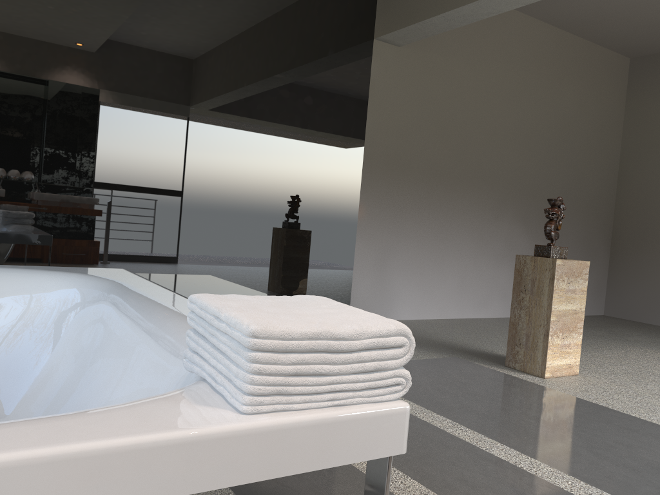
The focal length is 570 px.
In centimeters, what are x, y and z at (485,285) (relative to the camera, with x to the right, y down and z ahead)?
(151, 43, 557)

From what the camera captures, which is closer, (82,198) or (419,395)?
(419,395)

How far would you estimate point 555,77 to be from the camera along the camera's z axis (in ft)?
19.4

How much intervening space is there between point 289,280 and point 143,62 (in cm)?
184

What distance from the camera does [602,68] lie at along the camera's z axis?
6.36 meters

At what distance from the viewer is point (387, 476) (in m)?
0.96

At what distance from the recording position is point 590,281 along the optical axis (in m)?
6.52

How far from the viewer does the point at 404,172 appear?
492 cm

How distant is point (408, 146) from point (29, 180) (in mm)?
2930

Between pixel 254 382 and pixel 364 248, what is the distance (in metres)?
3.96

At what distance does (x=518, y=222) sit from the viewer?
5773 mm

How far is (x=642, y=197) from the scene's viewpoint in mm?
6406

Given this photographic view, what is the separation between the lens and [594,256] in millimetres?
6528

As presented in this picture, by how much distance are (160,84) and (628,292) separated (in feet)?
18.0

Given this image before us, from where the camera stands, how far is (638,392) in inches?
125

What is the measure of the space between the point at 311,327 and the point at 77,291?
158cm

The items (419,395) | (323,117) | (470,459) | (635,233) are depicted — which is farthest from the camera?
(635,233)

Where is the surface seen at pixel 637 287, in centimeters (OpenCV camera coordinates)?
(344, 51, 641)

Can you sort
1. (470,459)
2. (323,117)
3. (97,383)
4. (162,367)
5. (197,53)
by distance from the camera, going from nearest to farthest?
(162,367) < (97,383) < (470,459) < (197,53) < (323,117)

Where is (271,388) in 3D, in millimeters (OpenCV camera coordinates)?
(-84, 212, 822)

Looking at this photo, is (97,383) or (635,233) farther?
(635,233)

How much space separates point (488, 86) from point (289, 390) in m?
5.11

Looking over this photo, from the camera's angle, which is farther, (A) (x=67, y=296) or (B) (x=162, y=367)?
(A) (x=67, y=296)
